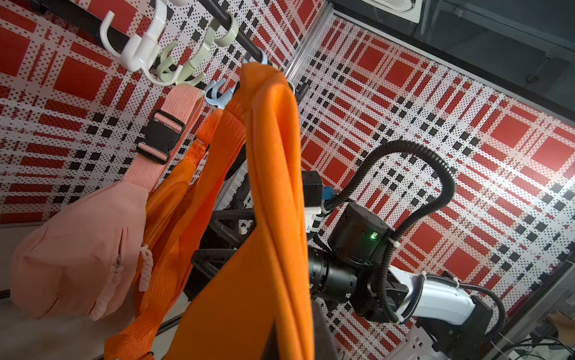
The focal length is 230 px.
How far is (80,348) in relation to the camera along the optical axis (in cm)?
41.5

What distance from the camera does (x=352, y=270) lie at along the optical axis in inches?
11.19

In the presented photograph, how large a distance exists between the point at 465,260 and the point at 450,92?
1.591ft

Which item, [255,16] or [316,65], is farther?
[316,65]

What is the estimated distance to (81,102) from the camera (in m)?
0.52

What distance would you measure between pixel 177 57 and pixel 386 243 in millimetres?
627

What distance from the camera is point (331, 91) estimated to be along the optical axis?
87.2 cm

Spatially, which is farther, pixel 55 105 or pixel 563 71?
pixel 563 71

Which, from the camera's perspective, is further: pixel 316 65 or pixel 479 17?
pixel 479 17

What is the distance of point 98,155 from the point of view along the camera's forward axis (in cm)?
61.1

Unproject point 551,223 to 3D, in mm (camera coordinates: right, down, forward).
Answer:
(717, 111, 589)

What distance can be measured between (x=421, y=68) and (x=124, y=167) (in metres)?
0.96

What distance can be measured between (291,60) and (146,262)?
0.81 metres

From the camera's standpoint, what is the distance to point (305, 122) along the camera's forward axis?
90.8 cm

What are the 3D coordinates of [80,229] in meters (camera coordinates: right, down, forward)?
(-0.278, 0.063, 0.321)

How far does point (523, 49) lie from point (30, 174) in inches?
143.99

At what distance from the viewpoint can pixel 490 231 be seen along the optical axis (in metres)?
0.64

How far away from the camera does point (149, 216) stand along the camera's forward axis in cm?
41.3

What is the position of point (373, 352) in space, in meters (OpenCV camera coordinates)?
(0.290, 0.547, 0.753)

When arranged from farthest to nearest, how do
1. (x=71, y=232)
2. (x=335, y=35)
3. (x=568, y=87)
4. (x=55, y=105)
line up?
(x=568, y=87) → (x=335, y=35) → (x=55, y=105) → (x=71, y=232)

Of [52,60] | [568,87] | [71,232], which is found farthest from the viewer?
[568,87]

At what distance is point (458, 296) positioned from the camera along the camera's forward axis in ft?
1.23

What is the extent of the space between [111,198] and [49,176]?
0.38 m
